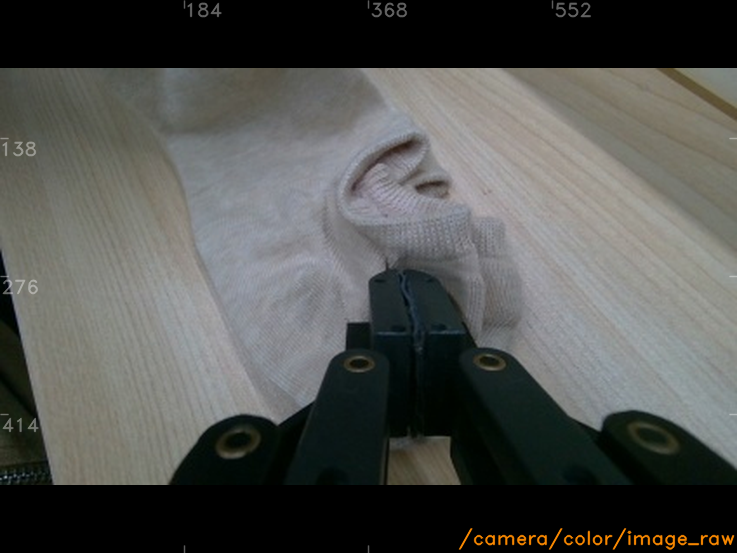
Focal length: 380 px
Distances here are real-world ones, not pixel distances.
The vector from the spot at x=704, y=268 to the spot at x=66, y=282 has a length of 20.9 centimetres.
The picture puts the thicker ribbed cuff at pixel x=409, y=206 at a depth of 10.0 centimetres.
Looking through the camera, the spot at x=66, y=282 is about 13.4 centimetres away.
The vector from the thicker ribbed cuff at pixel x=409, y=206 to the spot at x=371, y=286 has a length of 2.7 centimetres.
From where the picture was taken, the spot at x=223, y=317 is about 12.2 centimetres away.
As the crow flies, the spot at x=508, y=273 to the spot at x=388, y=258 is 3.0 centimetres.
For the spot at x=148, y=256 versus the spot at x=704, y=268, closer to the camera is the spot at x=704, y=268.
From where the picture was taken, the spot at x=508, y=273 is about 9.5 centimetres away.
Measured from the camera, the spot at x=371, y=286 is 8.8 centimetres away.
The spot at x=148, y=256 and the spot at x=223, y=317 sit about 4.0 centimetres from each other.
